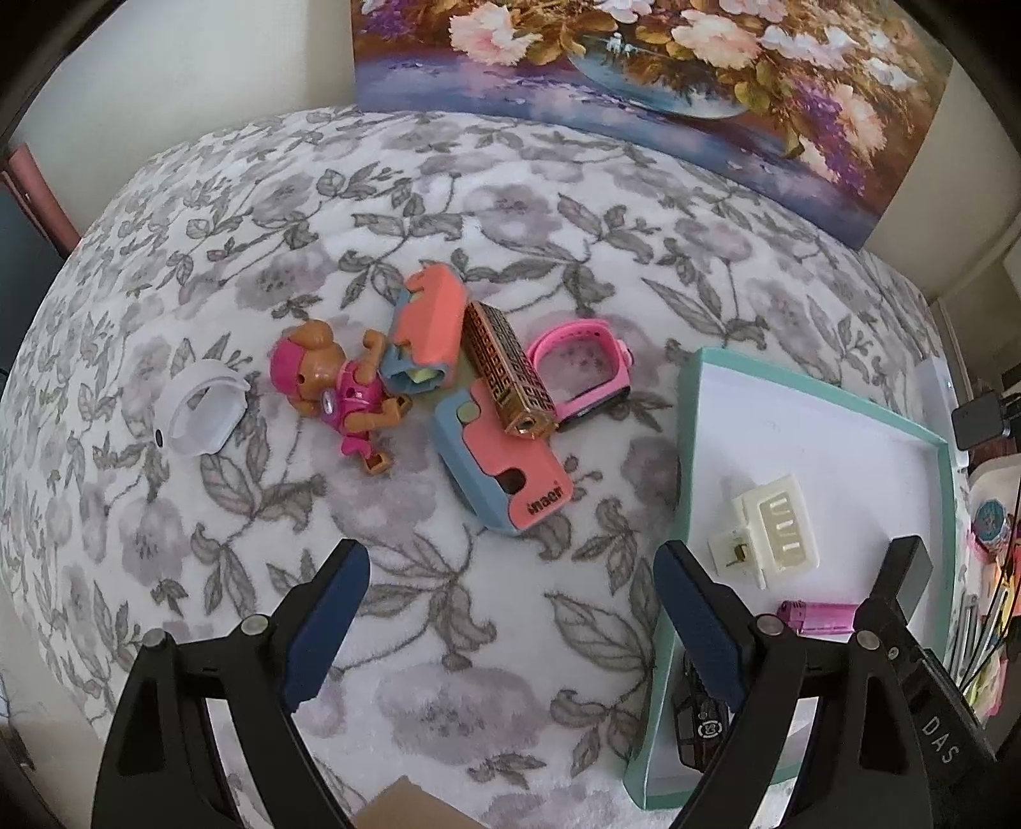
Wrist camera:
larger camera distance the gold harmonica or the pink watch:
pink watch
object width the gold harmonica (inches):
1
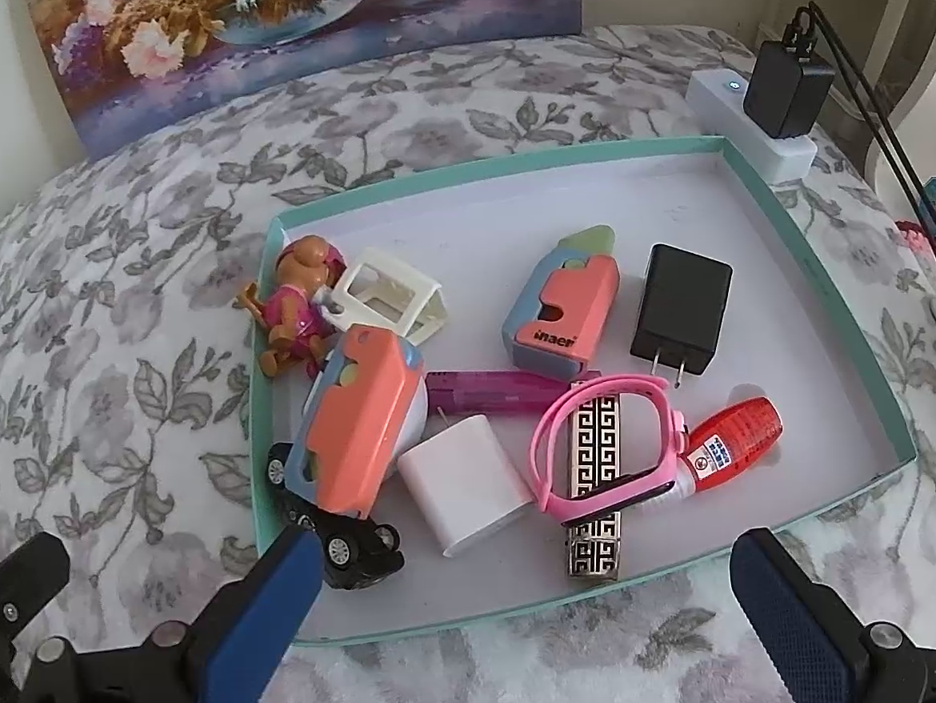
larger camera distance the black charger near (678, 311) or the teal-rimmed white tray:
teal-rimmed white tray
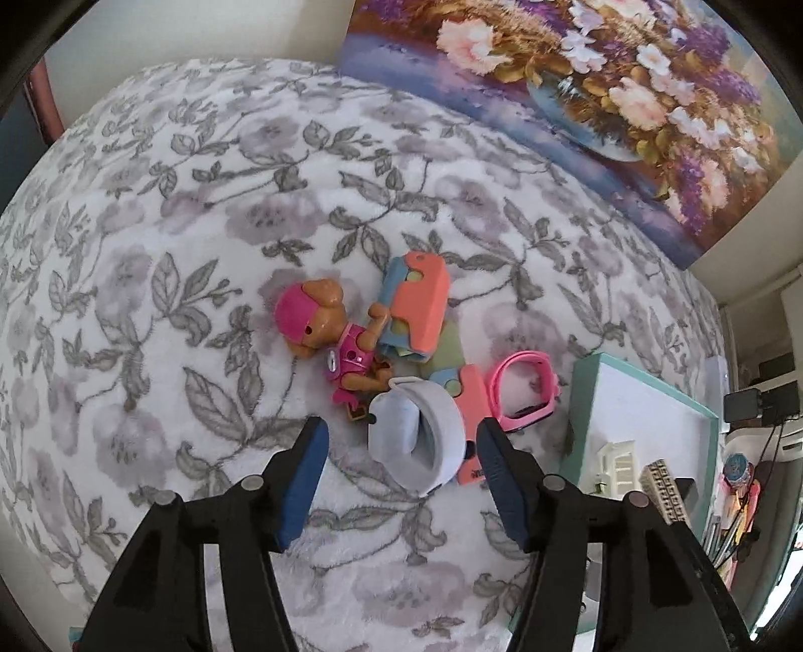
larger camera distance the pink smartwatch or the white wristband:
pink smartwatch
